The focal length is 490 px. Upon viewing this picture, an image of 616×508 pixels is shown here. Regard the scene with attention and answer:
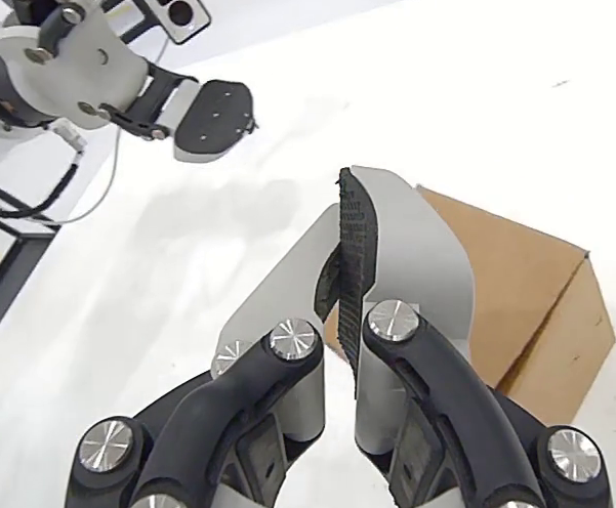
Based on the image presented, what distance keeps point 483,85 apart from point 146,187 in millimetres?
378

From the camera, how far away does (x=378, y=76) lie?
0.413m

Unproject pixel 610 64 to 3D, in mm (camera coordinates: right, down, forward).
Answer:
(189, -120, 282)

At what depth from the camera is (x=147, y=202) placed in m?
0.541

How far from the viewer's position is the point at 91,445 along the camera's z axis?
0.263ft

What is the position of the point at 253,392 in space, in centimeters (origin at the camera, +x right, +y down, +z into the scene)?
(-0.9, 2.1, 8.0)

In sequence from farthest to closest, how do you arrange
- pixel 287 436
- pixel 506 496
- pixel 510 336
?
1. pixel 510 336
2. pixel 287 436
3. pixel 506 496

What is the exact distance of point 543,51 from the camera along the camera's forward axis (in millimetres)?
319

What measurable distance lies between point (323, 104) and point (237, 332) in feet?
1.238

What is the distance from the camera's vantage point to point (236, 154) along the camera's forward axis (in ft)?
1.595

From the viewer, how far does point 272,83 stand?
51.3 centimetres

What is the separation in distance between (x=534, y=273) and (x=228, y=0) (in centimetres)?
274.0

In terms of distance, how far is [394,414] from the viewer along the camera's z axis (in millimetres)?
87

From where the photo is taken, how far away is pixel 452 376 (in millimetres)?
79

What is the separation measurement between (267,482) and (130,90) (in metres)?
0.264

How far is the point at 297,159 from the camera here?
0.424 metres

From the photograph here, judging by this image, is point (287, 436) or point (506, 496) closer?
point (506, 496)

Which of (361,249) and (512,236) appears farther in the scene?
(512,236)

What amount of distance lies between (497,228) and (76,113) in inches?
9.84

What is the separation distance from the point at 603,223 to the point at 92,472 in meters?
0.250

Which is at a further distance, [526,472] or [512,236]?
[512,236]

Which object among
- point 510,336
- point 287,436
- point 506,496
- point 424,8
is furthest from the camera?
point 424,8

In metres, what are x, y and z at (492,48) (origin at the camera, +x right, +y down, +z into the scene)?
(0.136, -0.156, 0.350)
